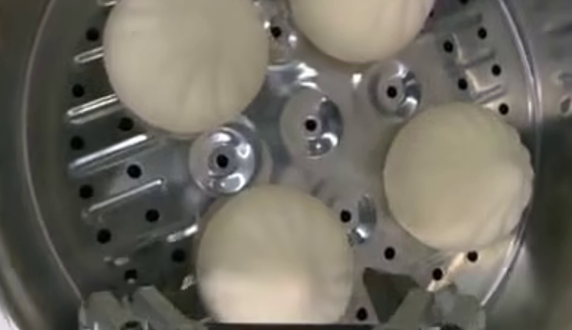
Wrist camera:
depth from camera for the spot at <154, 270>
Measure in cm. approximately 22.9 centimeters
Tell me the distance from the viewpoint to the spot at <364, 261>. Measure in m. approximately 0.263 meters
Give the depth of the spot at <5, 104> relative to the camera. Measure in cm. approximately 18.4 centimeters
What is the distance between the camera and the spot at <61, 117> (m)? approximately 0.217 meters
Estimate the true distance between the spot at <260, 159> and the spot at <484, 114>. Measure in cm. approximately 11.4 centimeters
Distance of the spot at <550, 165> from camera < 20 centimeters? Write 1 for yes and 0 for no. 0
